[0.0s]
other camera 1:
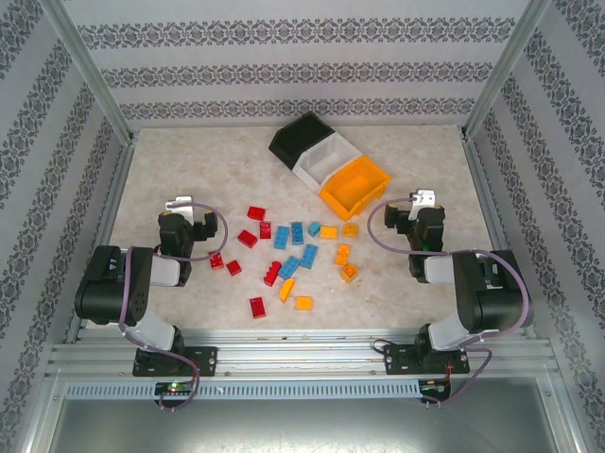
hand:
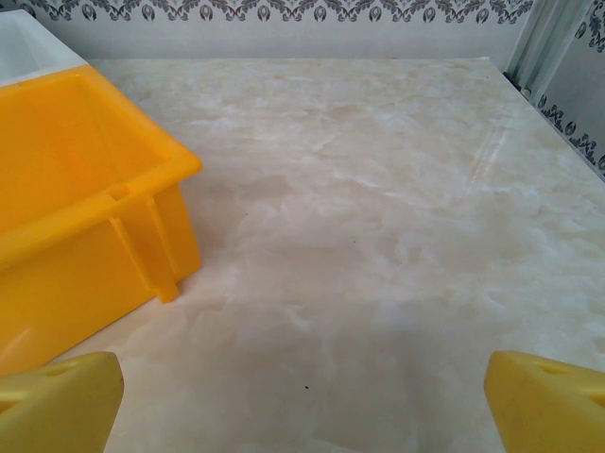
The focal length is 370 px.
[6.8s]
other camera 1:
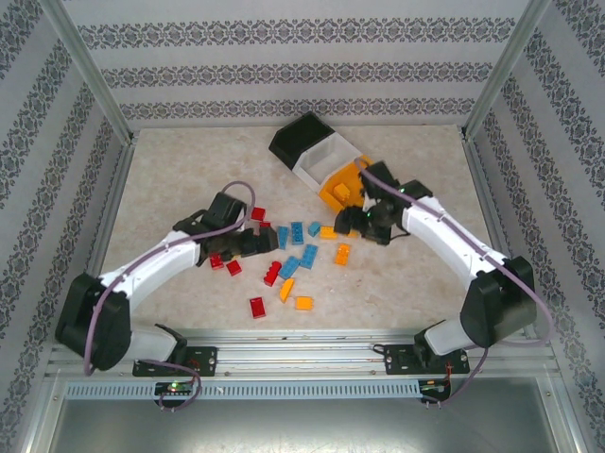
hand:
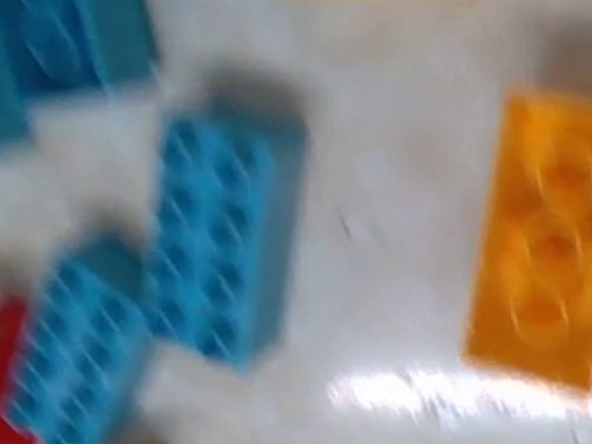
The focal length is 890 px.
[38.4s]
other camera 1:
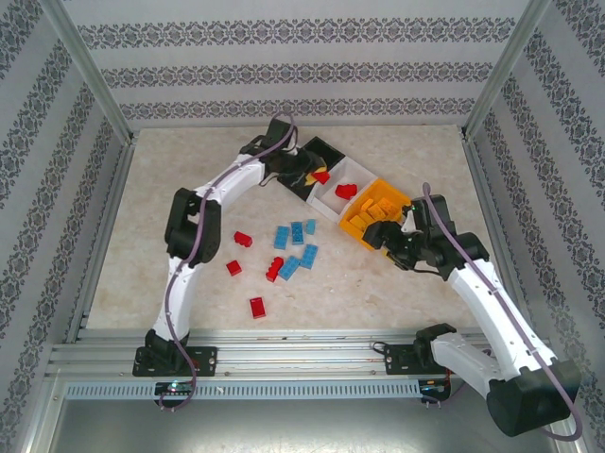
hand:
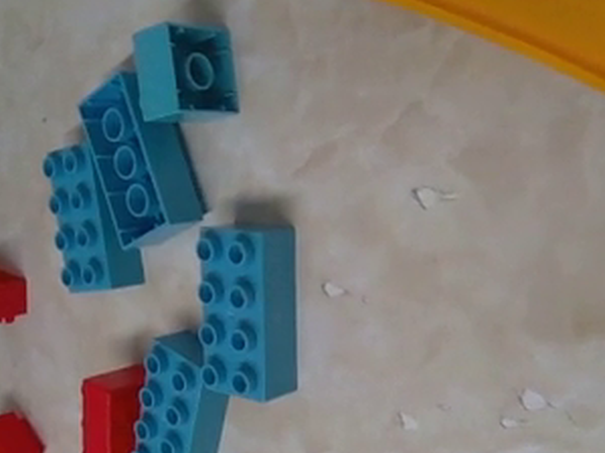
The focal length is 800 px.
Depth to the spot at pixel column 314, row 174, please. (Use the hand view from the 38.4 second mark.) 29.1 cm
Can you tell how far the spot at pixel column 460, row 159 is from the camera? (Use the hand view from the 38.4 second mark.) 25.3 cm
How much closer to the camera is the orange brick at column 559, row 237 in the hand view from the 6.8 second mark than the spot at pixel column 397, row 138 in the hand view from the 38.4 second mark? 8.3 cm
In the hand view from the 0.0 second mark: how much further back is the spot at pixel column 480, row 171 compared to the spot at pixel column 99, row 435 20.0 cm
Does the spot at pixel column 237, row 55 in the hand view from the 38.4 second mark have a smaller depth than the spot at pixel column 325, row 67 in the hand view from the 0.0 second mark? yes
